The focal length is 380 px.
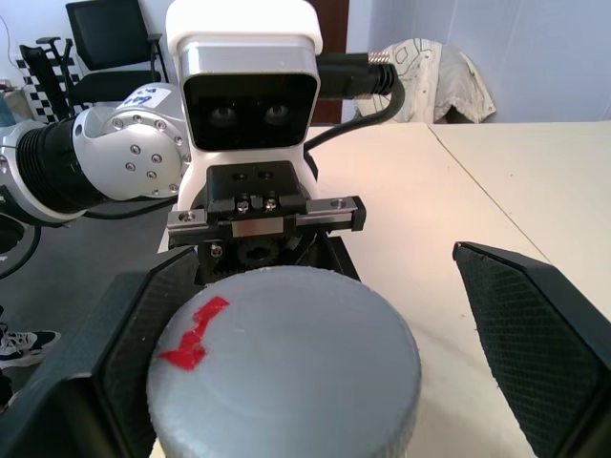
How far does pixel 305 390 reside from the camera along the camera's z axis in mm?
64

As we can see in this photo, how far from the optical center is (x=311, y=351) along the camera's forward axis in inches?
2.73

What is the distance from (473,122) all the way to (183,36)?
1190 mm

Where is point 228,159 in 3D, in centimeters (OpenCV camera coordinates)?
(-2.9, -2.7, 15.2)

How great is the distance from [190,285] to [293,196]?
0.059 metres

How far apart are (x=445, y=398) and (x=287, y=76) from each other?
24.5 centimetres

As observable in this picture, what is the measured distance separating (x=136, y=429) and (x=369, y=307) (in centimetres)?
5.0

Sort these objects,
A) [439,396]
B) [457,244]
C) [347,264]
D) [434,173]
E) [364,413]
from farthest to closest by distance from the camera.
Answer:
[434,173] > [439,396] > [347,264] > [457,244] > [364,413]

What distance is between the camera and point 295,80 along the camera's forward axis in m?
0.116

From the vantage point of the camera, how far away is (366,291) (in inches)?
3.34

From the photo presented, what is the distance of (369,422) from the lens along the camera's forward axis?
0.061 metres

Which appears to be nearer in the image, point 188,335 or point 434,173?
point 188,335

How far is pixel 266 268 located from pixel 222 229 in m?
0.054

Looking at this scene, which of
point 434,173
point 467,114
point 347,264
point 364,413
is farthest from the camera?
point 467,114

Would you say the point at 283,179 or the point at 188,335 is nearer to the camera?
the point at 188,335

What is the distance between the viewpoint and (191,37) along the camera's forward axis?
0.107 m

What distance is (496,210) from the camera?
44.7 cm

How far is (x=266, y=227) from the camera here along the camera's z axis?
0.139m

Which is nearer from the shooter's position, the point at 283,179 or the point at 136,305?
the point at 136,305

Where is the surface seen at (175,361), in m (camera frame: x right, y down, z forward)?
(-0.022, 0.024, 0.067)

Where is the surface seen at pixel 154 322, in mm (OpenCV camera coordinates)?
(-28, 18, 73)

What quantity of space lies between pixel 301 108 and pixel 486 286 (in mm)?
82

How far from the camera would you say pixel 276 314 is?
75 mm
